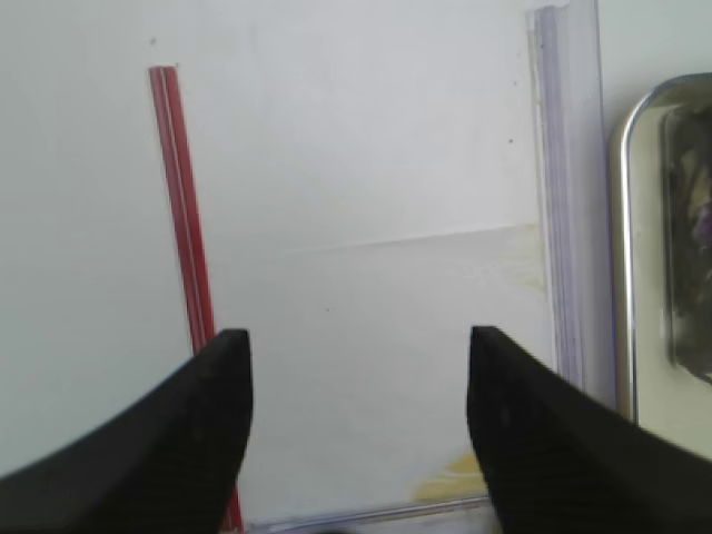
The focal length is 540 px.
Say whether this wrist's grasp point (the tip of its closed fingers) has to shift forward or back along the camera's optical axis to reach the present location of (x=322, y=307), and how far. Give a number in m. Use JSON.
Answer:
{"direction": "forward", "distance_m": 0.124}

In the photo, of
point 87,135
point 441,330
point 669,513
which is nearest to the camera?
point 669,513

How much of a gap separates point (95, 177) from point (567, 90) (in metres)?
0.21

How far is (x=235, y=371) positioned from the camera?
10.5 cm

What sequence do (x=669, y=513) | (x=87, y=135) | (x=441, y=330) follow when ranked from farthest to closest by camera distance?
(x=441, y=330) → (x=87, y=135) → (x=669, y=513)

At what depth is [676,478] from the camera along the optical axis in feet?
0.20

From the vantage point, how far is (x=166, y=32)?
0.22 m

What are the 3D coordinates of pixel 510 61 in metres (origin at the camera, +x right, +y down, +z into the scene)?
(0.066, -0.077, 0.236)

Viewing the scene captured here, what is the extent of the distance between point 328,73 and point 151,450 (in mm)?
187

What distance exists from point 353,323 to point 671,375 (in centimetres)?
15.4

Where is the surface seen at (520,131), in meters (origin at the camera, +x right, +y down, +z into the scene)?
(0.072, -0.048, 0.241)

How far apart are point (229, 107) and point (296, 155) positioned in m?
0.03

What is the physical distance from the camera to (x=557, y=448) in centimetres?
7.4

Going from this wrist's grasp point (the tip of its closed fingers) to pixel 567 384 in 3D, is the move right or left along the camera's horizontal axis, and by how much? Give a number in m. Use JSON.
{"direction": "right", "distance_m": 0.034}

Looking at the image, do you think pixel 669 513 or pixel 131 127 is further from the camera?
pixel 131 127

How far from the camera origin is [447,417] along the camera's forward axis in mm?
257

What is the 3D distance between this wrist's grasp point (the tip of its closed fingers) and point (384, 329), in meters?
0.13

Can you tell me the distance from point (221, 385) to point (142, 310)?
0.16 m

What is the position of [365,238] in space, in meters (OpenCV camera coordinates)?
(0.004, -0.001, 0.242)

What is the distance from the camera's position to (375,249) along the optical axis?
0.24m

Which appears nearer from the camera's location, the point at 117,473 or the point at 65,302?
the point at 117,473

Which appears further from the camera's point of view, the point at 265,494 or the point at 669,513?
the point at 265,494

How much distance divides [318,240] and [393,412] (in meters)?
0.09

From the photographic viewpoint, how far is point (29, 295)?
234 mm

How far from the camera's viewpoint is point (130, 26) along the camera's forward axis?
222 mm

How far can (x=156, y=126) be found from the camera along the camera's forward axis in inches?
8.98

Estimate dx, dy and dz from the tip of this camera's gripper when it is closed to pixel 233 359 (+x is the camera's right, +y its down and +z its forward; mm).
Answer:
(-24, -6, -18)
